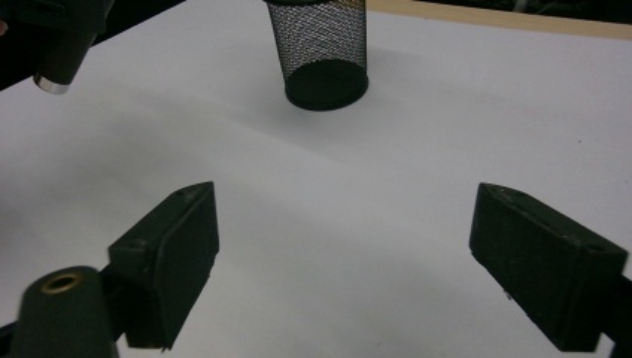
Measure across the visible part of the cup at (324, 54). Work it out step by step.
Physical size ≈ 7.4 cm
Edge pixels: (279, 56), (365, 54)
Size in pixels = sqrt((365 - 279)^2 + (56 - 54)^2) = 86 px
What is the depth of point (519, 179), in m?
0.22
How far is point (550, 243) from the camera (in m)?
0.07
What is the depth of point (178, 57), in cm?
41.1
